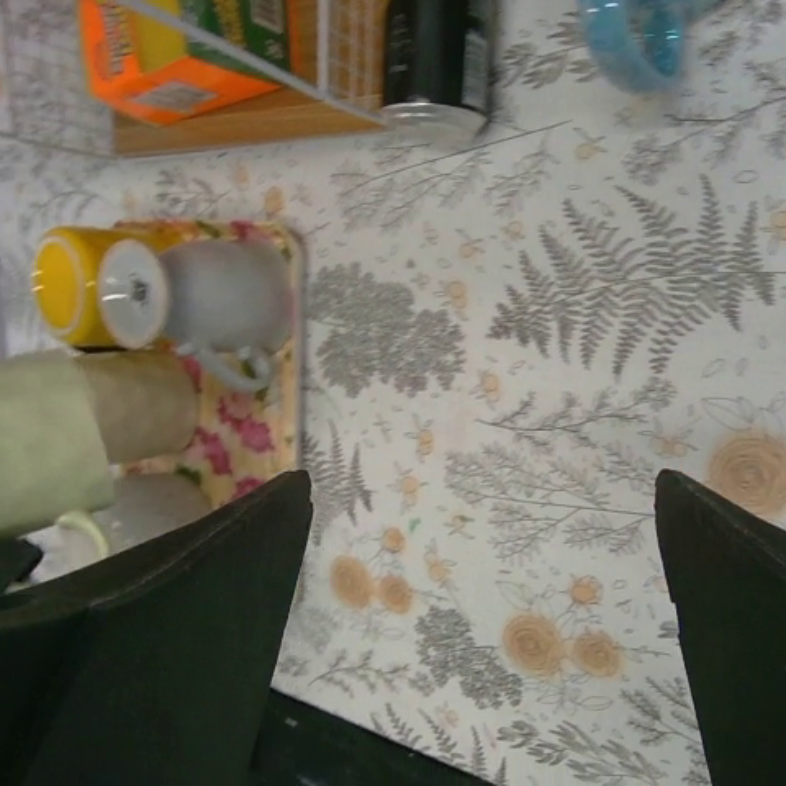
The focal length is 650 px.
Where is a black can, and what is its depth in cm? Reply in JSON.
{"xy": [438, 40], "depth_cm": 31.6}
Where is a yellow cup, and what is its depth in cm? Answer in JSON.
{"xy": [69, 254], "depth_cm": 42.8}
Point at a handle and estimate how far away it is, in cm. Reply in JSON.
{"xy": [251, 356], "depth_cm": 44.6}
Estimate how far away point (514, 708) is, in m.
0.410
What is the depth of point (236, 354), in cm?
44.4
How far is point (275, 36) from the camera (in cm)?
39.4
